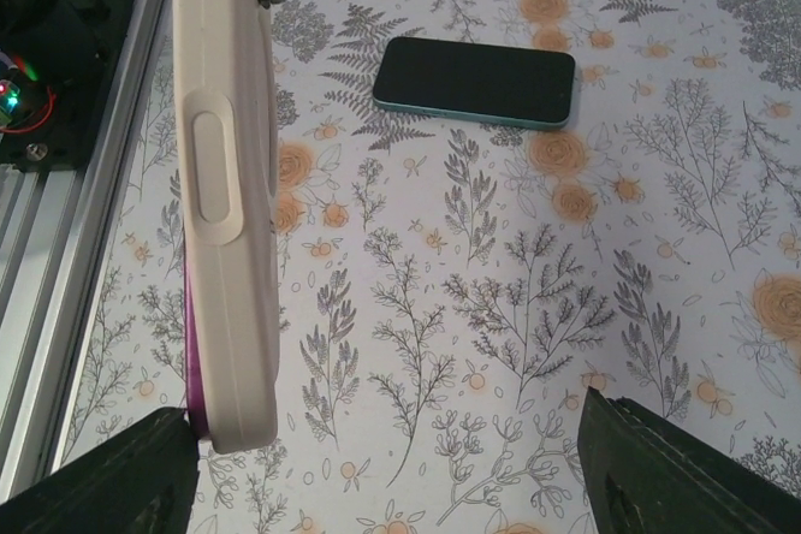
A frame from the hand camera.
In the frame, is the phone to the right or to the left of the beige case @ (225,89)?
Right
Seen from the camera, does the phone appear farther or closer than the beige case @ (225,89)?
Farther
